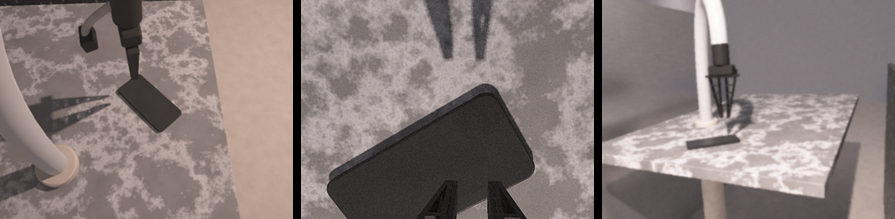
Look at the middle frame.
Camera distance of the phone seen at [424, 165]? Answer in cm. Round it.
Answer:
Looks like 20 cm.
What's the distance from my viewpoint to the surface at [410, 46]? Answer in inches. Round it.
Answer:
Approximately 8 in.
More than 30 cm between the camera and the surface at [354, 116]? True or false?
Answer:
false
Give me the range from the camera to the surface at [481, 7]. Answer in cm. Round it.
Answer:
Estimated at 18 cm.
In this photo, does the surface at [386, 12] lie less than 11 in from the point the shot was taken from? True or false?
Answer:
true
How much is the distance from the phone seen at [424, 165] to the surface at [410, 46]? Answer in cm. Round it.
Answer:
That's roughly 9 cm.
